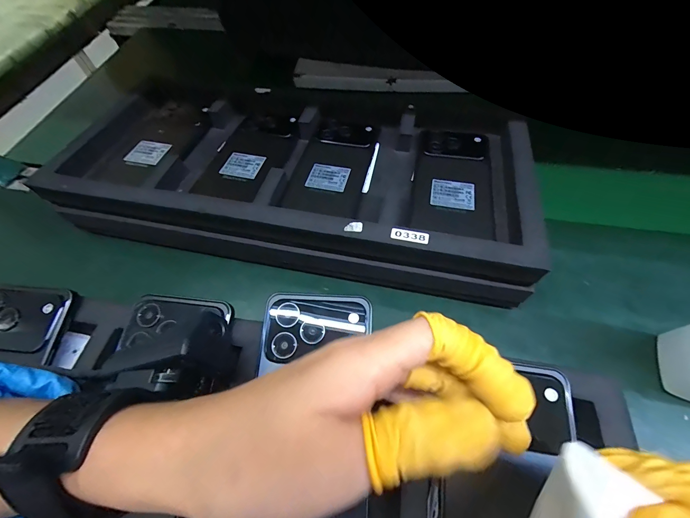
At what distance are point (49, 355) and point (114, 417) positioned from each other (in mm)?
156

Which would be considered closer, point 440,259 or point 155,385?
point 155,385

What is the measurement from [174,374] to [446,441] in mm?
133

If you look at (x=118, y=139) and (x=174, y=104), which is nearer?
(x=118, y=139)

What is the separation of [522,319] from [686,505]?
0.213 meters

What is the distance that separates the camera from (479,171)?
309 millimetres

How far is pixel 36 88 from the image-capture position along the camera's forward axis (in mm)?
540

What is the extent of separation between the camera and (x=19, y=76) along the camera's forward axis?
1.613 ft

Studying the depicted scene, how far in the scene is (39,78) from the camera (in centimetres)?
53.4

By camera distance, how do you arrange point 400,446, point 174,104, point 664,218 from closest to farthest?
point 400,446
point 664,218
point 174,104

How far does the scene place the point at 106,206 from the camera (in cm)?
30.3

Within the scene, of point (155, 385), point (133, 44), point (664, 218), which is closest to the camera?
point (155, 385)

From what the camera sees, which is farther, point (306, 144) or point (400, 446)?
point (306, 144)

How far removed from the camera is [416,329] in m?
0.118

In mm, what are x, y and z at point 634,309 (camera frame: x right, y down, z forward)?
(267, 46, 278)

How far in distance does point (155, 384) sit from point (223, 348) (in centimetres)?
3.5

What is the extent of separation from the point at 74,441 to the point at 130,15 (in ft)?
3.073

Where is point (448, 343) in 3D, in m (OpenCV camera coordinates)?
(0.040, 0.033, 0.117)

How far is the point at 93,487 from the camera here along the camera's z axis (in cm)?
10.4

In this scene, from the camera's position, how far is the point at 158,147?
0.348 meters

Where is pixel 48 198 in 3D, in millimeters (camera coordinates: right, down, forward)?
(-311, -63, 317)

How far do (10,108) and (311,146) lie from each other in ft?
1.907

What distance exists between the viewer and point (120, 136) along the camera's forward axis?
36.9cm
